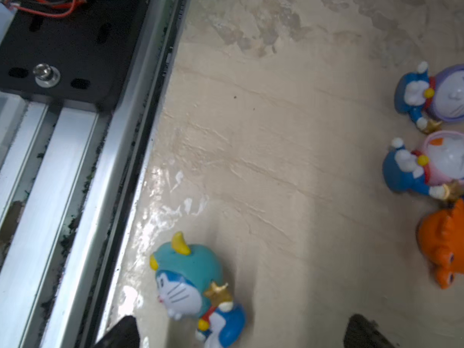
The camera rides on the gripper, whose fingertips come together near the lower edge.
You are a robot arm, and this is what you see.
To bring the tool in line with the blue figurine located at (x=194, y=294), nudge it left.
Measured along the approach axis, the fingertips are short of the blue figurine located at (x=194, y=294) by 1.2 centimeters.
